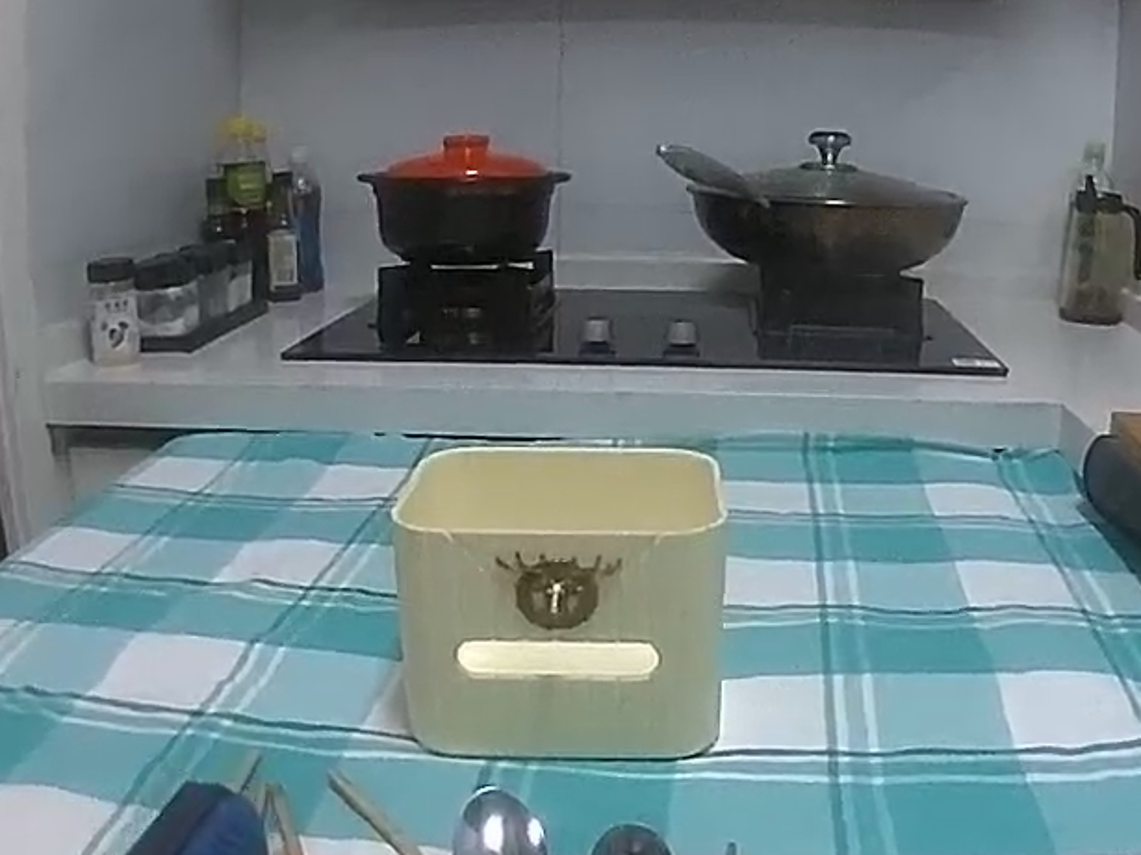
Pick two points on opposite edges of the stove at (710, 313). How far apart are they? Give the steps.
True size ≈ 70.7 cm
Endpoints: (360, 306), (959, 319)
Size in the image = √((959 − 360)² + (319 − 306)²) = 599 px
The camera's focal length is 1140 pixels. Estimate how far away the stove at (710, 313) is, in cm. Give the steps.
Distance from the camera = focal length × true size ÷ size in the image = 1140 × 70.7 ÷ 599 = 134.6 cm
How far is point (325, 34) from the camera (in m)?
1.463
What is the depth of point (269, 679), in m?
0.603
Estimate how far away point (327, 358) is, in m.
1.113
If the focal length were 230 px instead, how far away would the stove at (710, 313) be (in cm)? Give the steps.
Distance from the camera = focal length × true size ÷ size in the image = 230 × 70.7 ÷ 599 = 27.1 cm
